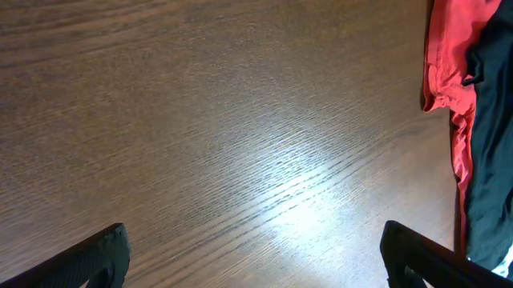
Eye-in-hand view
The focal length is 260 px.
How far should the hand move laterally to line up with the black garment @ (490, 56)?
24.6 centimeters to the right
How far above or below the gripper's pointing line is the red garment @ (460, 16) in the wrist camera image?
7.4 centimeters up
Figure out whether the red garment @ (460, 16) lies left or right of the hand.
right
